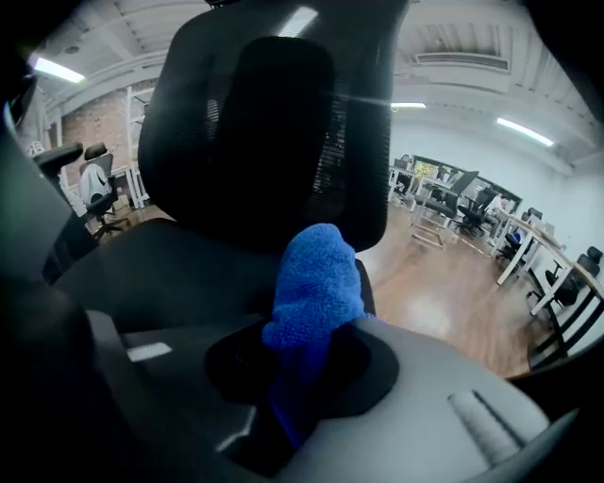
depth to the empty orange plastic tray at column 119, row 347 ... not in the image
